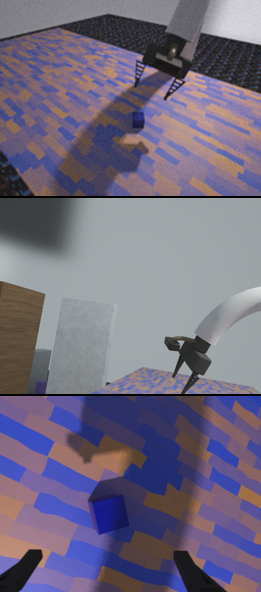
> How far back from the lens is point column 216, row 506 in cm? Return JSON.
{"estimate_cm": 35}
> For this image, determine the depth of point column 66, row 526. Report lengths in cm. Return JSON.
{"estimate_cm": 24}
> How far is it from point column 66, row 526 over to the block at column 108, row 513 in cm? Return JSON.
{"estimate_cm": 7}
